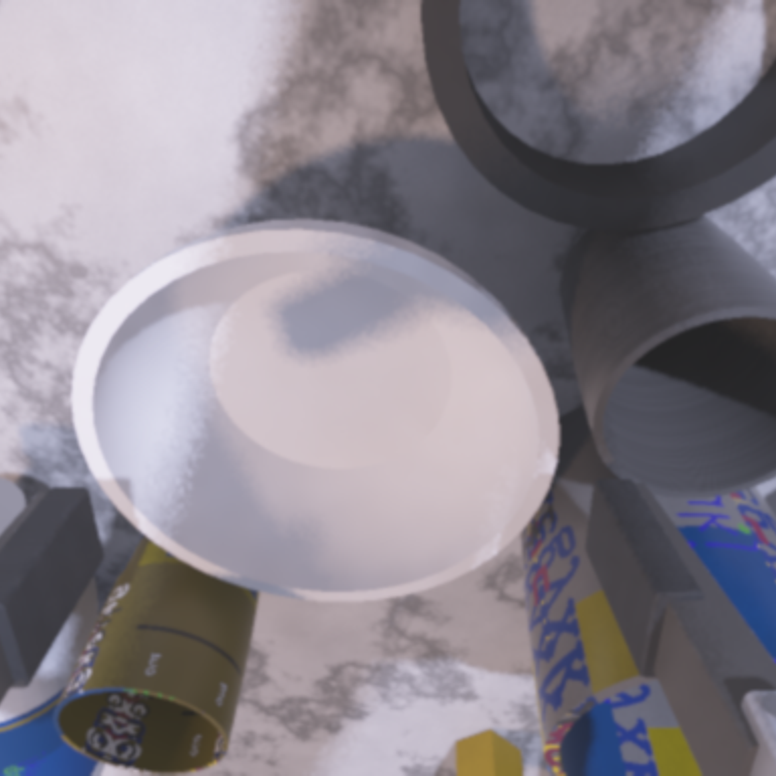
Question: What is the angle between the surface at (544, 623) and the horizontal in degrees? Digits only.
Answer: 89

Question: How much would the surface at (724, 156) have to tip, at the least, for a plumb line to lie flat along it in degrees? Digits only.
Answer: 0

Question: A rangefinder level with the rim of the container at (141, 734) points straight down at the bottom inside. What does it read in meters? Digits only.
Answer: 0.07

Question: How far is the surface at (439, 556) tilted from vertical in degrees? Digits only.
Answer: 11

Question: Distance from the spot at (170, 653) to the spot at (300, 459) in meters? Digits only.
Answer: 0.07

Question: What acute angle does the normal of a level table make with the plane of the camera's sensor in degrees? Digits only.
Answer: 53

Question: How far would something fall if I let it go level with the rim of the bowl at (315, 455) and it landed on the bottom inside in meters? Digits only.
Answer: 0.03

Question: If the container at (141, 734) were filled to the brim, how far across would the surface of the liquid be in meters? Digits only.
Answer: 0.05

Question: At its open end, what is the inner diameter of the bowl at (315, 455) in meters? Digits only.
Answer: 0.12

